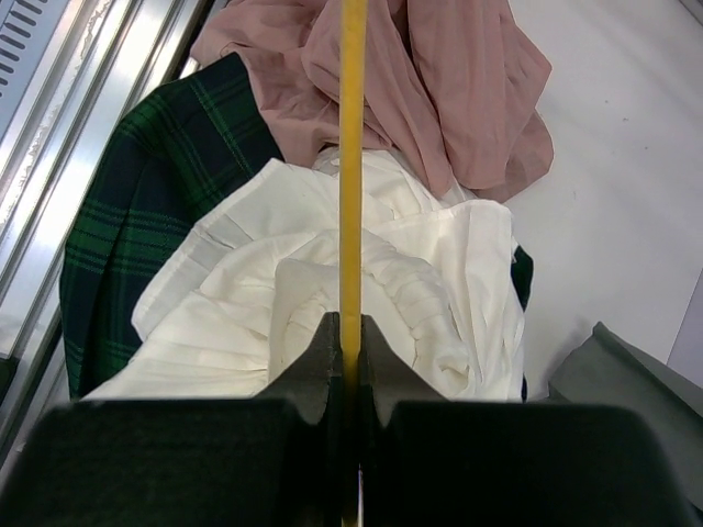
The additional distance from the camera to the spot at pixel column 668, row 58, beyond the spot at pixel column 513, row 269, is 23 cm.
The additional distance from the camera to the pink skirt located at column 439, row 77, beyond the spot at pixel column 323, row 387, is 23 cm.
The additional distance from the camera to the spot at pixel column 352, row 370, beyond the spot at pixel column 583, row 440, is 7 cm.
The additional distance from the camera to the spot at pixel column 8, row 203, beyond the spot at pixel column 466, row 379, is 15 cm.
The vector from the spot at pixel column 668, row 58 to the pink skirt located at column 439, row 77 has a length of 48 cm.
